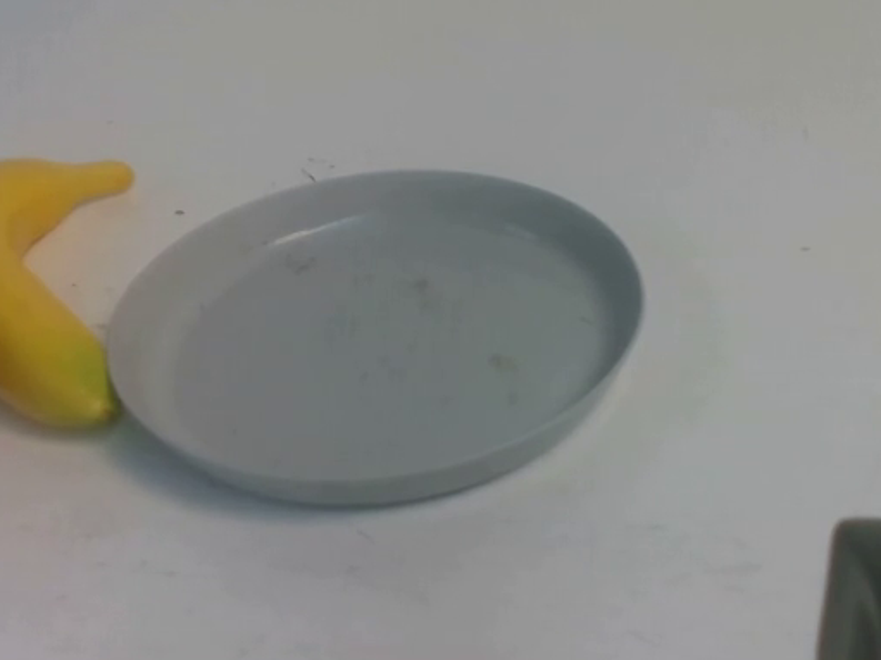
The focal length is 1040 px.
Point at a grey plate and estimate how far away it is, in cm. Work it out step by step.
Position in the image: (376, 338)
Edge pixels: (113, 379), (643, 299)
Size in pixels = sqrt((643 - 113)^2 + (379 - 299)^2) = 536 px
Real size ≈ 19.3 cm
Depth = focal length * real size / size in pixels = 1040 * 19.3 / 536 = 37.4 cm
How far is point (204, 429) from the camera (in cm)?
35.9
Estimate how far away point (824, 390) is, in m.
0.371
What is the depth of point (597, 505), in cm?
33.1
